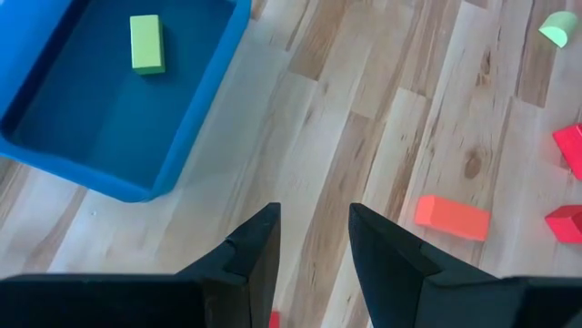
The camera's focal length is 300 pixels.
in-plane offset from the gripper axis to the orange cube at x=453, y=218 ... right: 14.9 cm; down: 9.2 cm
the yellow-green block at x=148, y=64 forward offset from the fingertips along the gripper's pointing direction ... 22.3 cm
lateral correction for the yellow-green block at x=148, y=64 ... left
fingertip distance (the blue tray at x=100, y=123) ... 29.5 cm
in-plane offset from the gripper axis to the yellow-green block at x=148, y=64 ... left: 16.0 cm; up: 5.2 cm
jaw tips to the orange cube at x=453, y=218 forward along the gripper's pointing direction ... 16.0 cm
